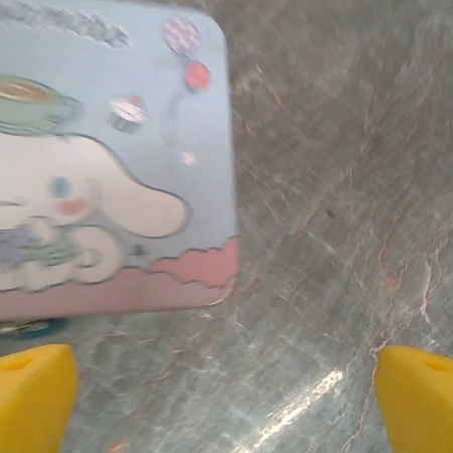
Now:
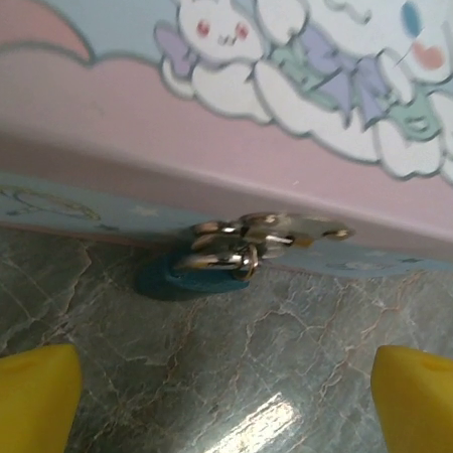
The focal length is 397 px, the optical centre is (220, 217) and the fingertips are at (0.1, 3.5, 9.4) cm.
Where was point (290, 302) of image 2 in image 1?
[123, 326]
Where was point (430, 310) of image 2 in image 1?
[258, 313]
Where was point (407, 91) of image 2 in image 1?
[49, 235]
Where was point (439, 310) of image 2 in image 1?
[269, 312]
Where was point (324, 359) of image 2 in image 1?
[154, 362]
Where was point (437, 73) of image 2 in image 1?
[79, 215]
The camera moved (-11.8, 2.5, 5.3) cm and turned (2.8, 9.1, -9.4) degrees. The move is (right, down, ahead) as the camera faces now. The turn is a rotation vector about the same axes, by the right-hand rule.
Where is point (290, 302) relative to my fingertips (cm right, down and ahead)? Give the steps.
Same point in image 1: (123, 326)
Lens distortion: small
Without the rotation = (123, 326) rotated by (-2.8, -9.1, 9.4) degrees = (31, 330)
Shift in x = 31 − 290 = -259 px
Pixels from centre = 31 − 220 = -189 px
Depth = (focal length × move right − pixels from centre × move ahead) ÷ shift = (397 × (-11.8) − (-189) × 5.3) ÷ (-259) = (-4684.6 − (-1001.7)) ÷ (-259) = -3682.9 ÷ (-259) = 14.2 cm
Right of the camera = (x − centre x) × depth ÷ focal length = (290 − 220) × 14.2 ÷ 397 = 2.5 cm
Down from the camera = (y − centre y) × depth ÷ focal length = (302 − 217) × 14.2 ÷ 397 = 3.0 cm
From the fingertips = (right, down, depth) − fingertips = (2.5, 3.0, 14.2) − (0.1, 3.5, 9.4) = (2.4, -0.5, 4.8) cm
Between the fingers? no
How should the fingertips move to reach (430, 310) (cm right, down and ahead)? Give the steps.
Same point in image 1: (258, 313)
Lens distortion: small
Without the rotation = (258, 313) rotated by (-2.8, -9.1, 9.4) degrees = (177, 334)
Shift in x = 177 − 430 = -253 px
Pixels from centre = 177 − 220 = -43 px
Depth = (focal length × move right − pixels from centre × move ahead) ÷ shift = (397 × (-11.8) − (-43) × 5.3) ÷ (-253) = (-4684.6 − (-227.9)) ÷ (-253) = -4456.7 ÷ (-253) = 17.6 cm
Right of the camera = (x − centre x) × depth ÷ focal length = (430 − 220) × 17.6 ÷ 397 = 9.3 cm
Down from the camera = (y − centre y) × depth ÷ focal length = (310 − 217) × 17.6 ÷ 397 = 4.1 cm
From the fingertips = (right, down, depth) − fingertips = (9.3, 4.1, 17.6) − (0.1, 3.5, 9.4) = (9.2, 0.6, 8.2) cm
Between the fingers? no
